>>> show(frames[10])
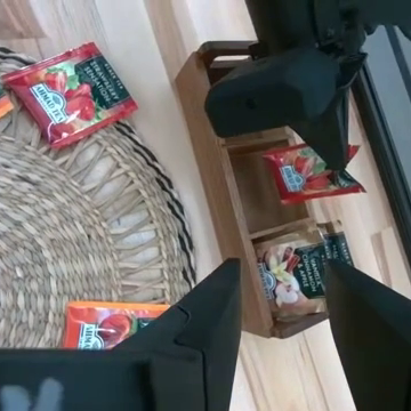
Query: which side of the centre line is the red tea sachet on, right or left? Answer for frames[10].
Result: left
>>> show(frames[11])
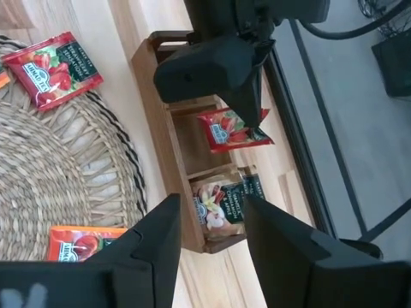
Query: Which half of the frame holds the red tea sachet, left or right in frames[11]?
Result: left
